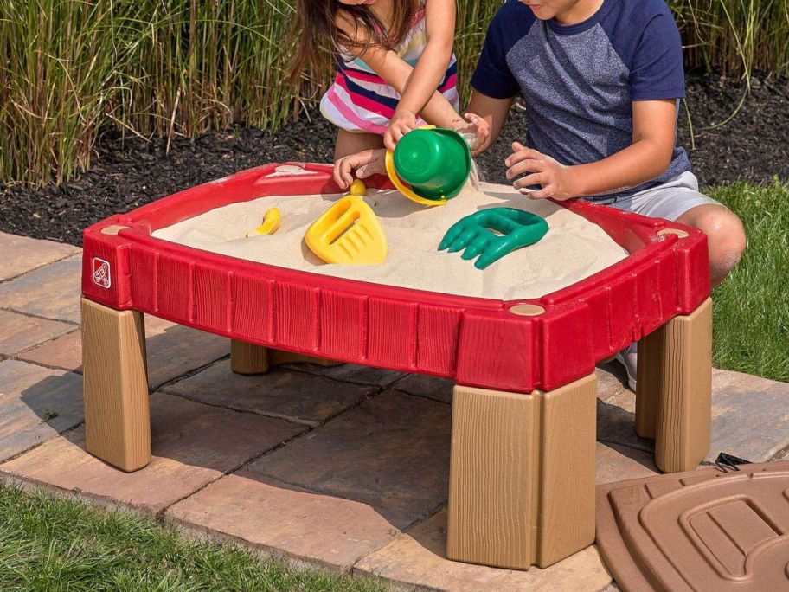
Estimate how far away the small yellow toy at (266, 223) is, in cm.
402.8
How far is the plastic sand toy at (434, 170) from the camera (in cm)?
385.0
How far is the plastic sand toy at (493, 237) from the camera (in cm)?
369.1
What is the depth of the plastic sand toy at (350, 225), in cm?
372.3
